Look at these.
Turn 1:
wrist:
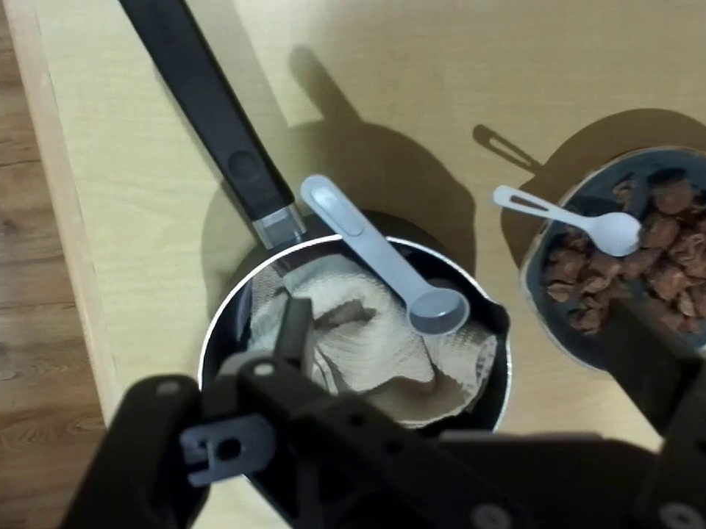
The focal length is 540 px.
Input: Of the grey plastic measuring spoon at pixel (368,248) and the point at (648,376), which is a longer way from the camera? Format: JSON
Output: {"result": "grey plastic measuring spoon at pixel (368,248)"}
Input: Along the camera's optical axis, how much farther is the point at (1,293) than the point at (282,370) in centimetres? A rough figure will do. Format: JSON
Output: {"result_cm": 108}
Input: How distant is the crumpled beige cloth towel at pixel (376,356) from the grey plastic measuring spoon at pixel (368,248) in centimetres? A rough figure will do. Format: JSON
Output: {"result_cm": 8}
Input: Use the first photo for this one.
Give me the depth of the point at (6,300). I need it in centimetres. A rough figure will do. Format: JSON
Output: {"result_cm": 120}
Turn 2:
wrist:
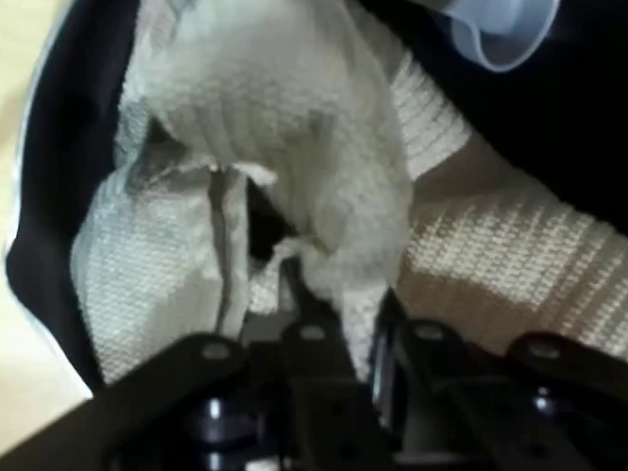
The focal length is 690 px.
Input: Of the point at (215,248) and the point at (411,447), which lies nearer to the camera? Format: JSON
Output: {"result": "point at (411,447)"}
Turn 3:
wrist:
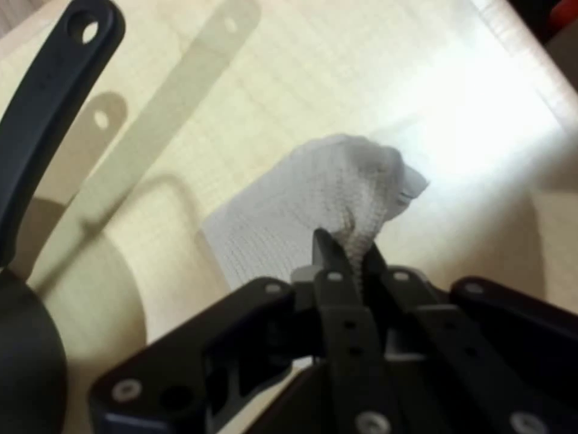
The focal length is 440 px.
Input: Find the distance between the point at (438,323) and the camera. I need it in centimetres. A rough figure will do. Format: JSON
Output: {"result_cm": 10}
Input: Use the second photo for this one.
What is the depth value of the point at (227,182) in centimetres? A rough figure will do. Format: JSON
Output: {"result_cm": 17}
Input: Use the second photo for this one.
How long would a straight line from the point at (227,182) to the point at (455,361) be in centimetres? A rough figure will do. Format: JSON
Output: {"result_cm": 7}
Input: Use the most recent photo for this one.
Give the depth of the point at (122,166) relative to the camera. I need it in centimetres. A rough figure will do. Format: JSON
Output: {"result_cm": 32}
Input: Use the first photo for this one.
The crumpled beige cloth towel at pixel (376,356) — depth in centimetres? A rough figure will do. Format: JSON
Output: {"result_cm": 36}
